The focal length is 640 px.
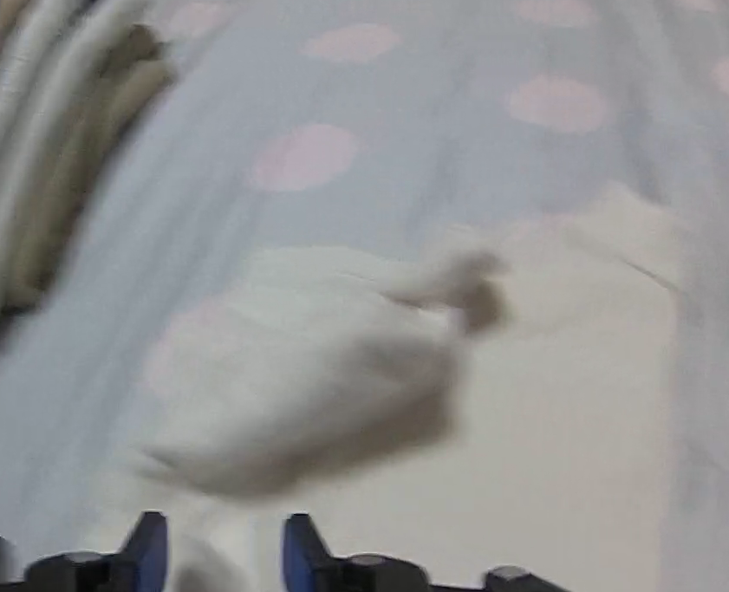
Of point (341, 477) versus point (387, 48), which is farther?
point (387, 48)

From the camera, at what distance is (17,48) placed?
14.28 inches

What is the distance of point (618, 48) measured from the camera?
46.5 cm

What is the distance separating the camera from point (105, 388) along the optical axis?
0.314 metres

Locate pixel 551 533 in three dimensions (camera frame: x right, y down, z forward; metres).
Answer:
(0.080, 0.093, 0.243)

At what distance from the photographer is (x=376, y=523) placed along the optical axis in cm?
25.4

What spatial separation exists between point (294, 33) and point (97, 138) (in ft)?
0.666

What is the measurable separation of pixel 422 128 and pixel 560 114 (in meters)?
0.096

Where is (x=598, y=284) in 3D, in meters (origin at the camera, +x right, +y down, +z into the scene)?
(0.120, -0.008, 0.314)

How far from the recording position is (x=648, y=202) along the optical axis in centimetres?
35.4

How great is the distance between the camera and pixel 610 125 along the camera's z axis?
40.5cm

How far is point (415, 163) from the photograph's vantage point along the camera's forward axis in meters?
0.395

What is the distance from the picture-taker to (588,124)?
1.333 feet

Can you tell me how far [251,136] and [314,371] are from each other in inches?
10.47

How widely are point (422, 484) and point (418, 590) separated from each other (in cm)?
18.5

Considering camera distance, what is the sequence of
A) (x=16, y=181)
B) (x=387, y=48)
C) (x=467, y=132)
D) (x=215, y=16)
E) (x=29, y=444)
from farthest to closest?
(x=215, y=16) → (x=387, y=48) → (x=467, y=132) → (x=16, y=181) → (x=29, y=444)

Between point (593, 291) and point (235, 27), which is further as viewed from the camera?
point (235, 27)

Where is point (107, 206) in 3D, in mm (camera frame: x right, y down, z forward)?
(-169, -63, 407)

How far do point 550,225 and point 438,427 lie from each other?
0.454ft

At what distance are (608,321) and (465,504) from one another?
4.56 inches

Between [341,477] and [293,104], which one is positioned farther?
[293,104]

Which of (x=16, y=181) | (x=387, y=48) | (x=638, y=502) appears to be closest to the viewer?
(x=638, y=502)

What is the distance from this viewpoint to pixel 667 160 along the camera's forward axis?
1.244ft
